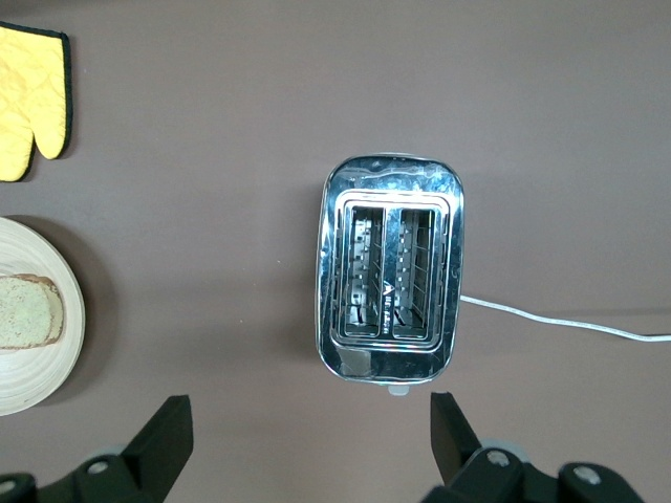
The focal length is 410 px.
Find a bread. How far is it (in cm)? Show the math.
Pixel: (31, 304)
Opposite edges: (31, 275), (31, 347)
Size in the image = 347 - 275 = 72 px
True size ~ 10.7 cm
Depth = focal length * true size / size in the image = 410 * 10.7 / 72 = 60.9 cm
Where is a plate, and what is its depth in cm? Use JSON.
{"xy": [34, 372], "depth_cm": 60.4}
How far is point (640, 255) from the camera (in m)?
0.601
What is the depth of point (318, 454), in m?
0.635
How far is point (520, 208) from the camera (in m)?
0.600
